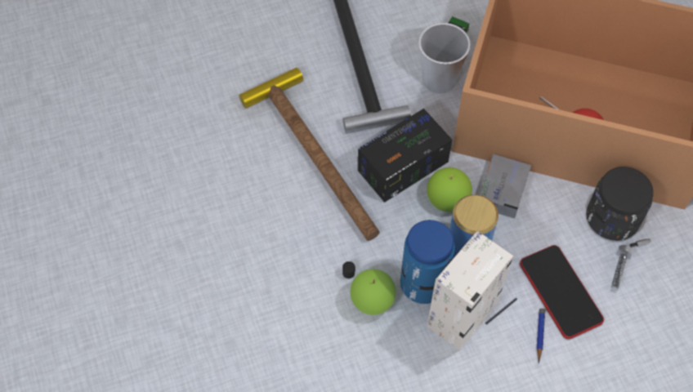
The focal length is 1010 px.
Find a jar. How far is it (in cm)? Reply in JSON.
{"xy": [425, 259], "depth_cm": 139.0}
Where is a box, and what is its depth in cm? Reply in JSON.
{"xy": [505, 184], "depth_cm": 158.5}
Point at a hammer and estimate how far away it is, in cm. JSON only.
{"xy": [364, 80], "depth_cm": 169.0}
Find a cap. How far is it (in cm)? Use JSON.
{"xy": [348, 269], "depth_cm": 152.1}
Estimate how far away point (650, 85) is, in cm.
171.4
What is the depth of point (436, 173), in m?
1.565
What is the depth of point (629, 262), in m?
1.552
